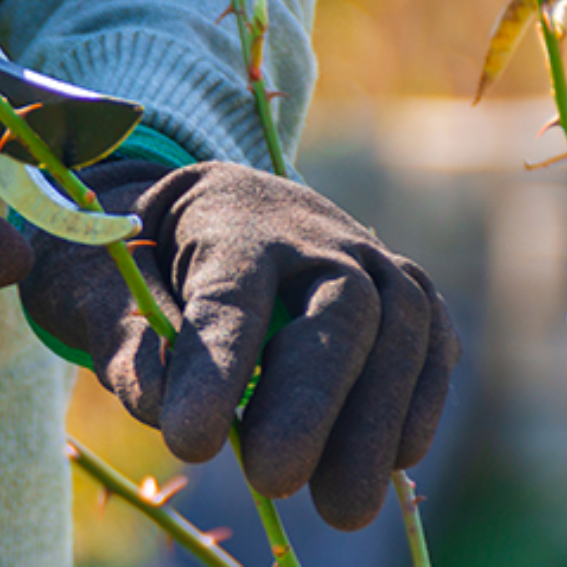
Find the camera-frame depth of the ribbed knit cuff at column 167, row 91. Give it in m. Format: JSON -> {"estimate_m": 0.590}
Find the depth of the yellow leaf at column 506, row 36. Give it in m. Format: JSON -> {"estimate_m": 0.478}
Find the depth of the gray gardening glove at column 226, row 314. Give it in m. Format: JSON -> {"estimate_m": 0.475}
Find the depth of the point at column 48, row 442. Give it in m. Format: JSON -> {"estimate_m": 0.748}
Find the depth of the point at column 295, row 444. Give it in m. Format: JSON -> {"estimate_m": 0.457}
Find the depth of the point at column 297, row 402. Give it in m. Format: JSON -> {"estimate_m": 0.464}
